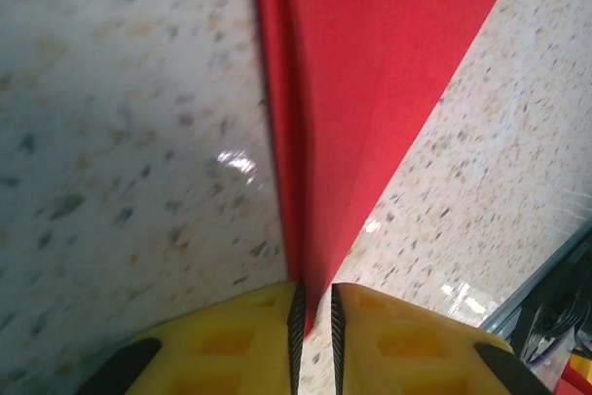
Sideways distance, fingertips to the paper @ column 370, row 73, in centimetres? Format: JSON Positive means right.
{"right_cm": 1.1}
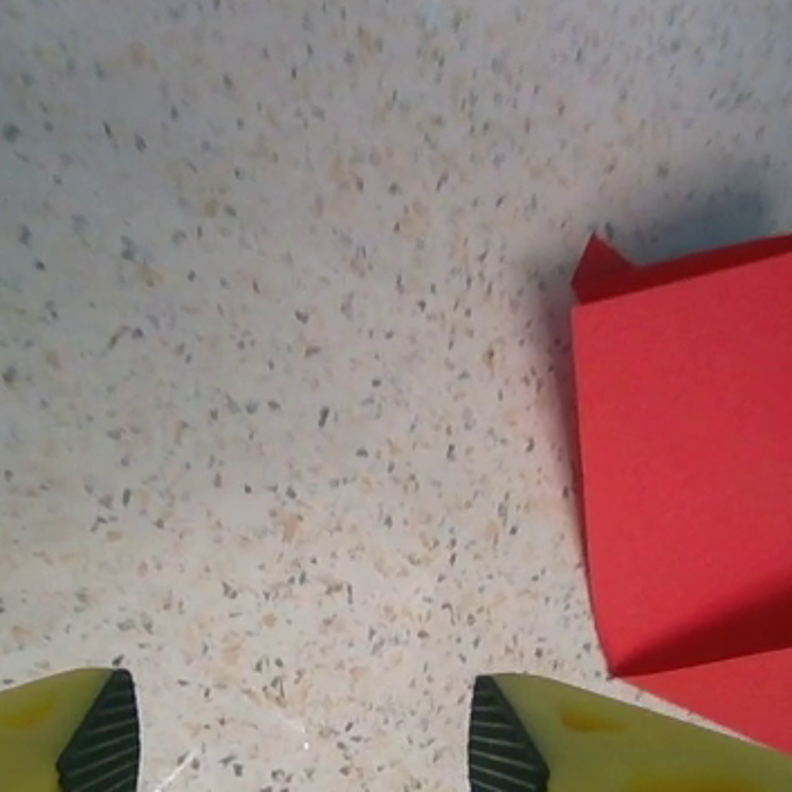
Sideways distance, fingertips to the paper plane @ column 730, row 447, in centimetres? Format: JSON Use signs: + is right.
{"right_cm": 11.0}
